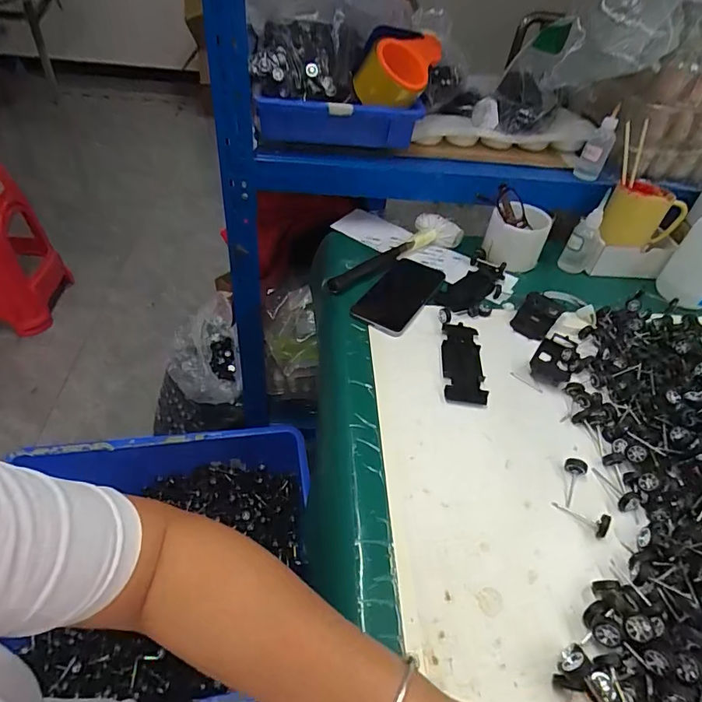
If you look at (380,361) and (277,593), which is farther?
(380,361)

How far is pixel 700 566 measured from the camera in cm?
36.5

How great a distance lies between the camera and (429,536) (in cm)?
39.0

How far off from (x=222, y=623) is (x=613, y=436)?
1.370 feet

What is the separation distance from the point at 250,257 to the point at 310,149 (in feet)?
0.649

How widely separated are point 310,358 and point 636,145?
2.179 feet

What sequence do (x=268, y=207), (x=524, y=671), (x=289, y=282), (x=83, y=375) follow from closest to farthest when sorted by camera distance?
(x=524, y=671) < (x=268, y=207) < (x=289, y=282) < (x=83, y=375)

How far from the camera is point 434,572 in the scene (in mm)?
369

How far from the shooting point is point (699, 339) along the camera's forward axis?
1.951 feet

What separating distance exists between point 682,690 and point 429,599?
17.0 cm

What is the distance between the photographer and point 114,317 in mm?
1695

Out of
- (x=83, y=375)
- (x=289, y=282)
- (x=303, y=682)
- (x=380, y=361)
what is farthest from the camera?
(x=83, y=375)

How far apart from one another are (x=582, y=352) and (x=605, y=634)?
1.107 feet

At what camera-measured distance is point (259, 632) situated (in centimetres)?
26.3

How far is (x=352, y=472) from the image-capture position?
1.420 feet

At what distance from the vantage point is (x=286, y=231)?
0.891 meters

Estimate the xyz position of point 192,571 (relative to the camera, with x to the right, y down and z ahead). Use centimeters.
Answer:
(-9.9, 13.8, 28.6)

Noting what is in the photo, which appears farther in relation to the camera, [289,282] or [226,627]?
[289,282]

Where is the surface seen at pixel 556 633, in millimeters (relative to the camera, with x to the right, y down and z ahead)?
(156, 214, 347)

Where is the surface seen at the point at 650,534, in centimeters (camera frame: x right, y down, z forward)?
(26.1, 16.0, 39.8)

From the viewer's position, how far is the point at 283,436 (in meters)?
0.994

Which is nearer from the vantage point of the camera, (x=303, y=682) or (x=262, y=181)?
(x=303, y=682)

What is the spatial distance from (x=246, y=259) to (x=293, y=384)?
353mm
